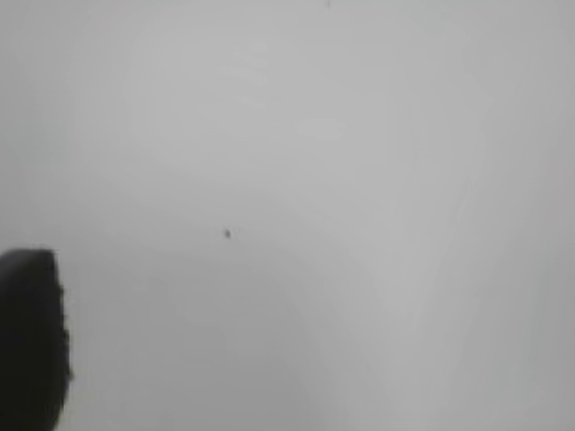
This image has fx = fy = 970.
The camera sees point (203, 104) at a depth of 36.6 centimetres.
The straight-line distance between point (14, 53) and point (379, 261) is 15.9 centimetres.
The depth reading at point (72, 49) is 37.6 centimetres.
